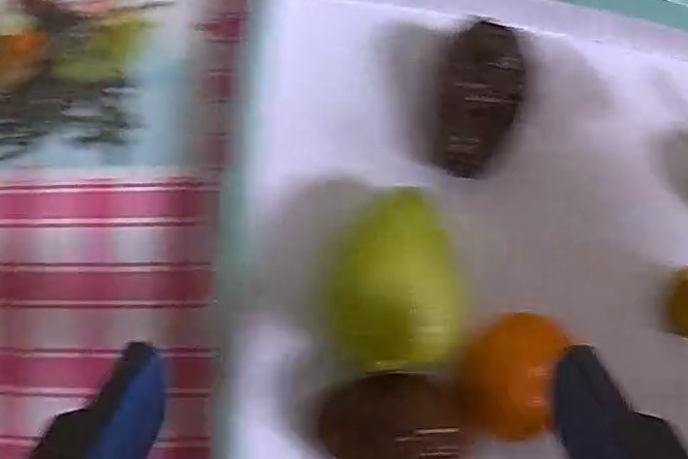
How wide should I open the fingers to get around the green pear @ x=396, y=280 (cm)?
4 cm
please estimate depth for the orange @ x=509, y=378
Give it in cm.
16 cm
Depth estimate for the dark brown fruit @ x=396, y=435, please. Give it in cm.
14 cm
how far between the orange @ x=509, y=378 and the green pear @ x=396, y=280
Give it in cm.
4 cm
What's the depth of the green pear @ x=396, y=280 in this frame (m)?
0.15 m
